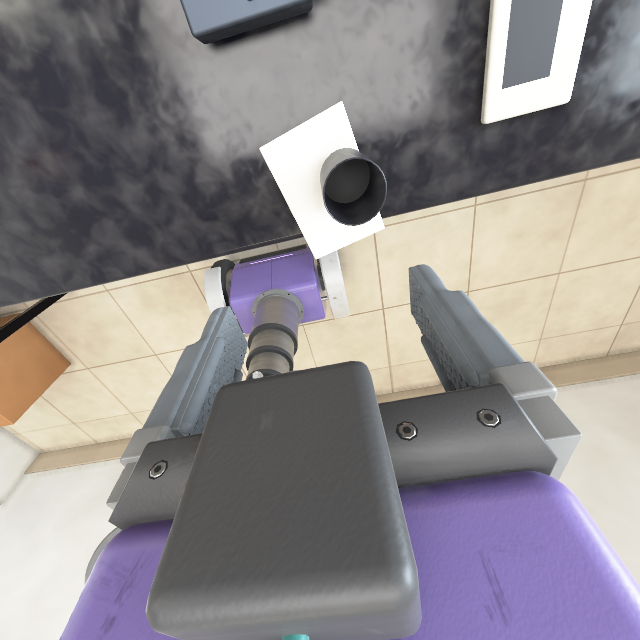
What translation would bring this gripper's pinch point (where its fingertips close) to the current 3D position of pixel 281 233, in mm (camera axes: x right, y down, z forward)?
(-77, -164, 411)

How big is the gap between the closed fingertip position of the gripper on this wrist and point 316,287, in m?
0.914

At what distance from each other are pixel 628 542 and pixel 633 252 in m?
1.288

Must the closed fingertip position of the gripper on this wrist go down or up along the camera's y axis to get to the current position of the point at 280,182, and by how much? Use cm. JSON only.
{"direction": "up", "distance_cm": 23.7}

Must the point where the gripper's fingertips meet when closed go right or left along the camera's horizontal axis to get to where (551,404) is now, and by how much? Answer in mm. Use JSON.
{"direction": "right", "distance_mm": 57}

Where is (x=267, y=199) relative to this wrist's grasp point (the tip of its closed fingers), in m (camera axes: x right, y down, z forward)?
(-0.098, -0.215, 0.374)

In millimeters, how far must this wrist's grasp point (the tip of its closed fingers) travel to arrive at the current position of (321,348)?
1573

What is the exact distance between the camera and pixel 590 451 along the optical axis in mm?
1438

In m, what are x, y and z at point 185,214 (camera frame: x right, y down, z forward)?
(-0.252, -0.198, 0.543)

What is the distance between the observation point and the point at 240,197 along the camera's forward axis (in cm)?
52.8

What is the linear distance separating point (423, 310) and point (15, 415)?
2.039 meters

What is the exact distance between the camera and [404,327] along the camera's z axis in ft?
5.410

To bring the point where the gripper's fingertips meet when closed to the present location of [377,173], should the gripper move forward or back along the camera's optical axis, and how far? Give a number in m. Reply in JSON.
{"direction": "forward", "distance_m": 0.272}

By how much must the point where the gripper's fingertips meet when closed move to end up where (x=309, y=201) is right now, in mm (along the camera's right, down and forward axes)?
(-20, -211, 373)

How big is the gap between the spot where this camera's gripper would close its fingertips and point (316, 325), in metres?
1.464

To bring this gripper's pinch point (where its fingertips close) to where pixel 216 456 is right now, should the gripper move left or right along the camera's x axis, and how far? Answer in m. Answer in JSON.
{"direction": "left", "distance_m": 0.017}

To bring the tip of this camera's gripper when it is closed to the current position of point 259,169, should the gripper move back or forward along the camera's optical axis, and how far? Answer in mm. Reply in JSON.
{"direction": "forward", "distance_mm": 345}

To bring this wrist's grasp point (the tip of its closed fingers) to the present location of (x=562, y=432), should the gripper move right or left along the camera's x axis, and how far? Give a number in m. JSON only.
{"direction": "right", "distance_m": 0.055}

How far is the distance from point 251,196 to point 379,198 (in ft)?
0.783

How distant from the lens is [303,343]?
1.695 meters
